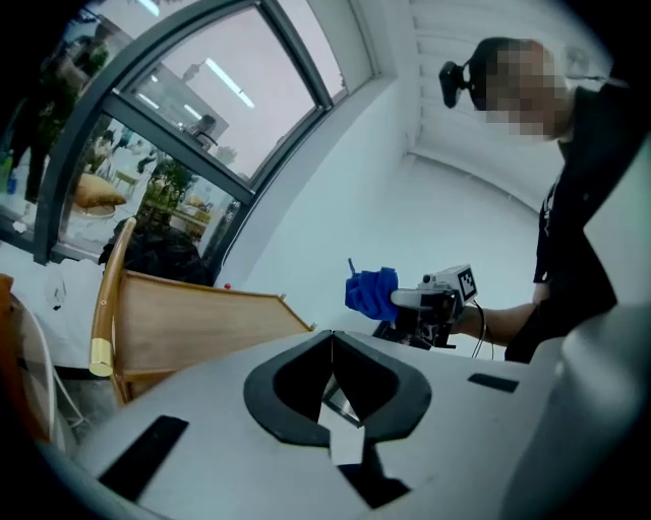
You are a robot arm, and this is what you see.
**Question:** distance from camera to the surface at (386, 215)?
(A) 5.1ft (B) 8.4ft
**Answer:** (A) 5.1ft

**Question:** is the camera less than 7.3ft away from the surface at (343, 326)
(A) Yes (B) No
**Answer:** (A) Yes

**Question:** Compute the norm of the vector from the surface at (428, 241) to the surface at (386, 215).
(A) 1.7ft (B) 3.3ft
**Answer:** (A) 1.7ft

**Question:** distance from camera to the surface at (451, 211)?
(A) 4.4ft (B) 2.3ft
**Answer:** (A) 4.4ft

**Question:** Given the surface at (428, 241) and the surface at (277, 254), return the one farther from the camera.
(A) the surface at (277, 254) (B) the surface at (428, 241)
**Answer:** (B) the surface at (428, 241)

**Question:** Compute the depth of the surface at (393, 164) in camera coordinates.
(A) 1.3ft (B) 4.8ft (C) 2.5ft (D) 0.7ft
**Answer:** (B) 4.8ft

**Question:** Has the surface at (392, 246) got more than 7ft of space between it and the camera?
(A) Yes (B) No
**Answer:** (B) No

